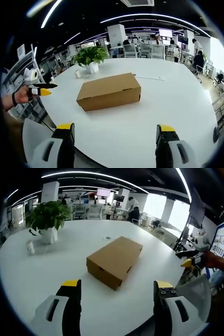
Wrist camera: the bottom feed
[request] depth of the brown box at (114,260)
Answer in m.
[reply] The depth is 0.298 meters.
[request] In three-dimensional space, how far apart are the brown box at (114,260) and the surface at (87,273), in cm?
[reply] They're about 14.1 centimeters apart.
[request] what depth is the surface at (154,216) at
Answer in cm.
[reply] The depth is 426.4 centimeters.
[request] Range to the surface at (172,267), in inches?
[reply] 17.9 inches from the camera.
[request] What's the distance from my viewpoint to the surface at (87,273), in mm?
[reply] Maybe 332 millimeters.
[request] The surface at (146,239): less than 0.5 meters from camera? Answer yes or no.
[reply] No.
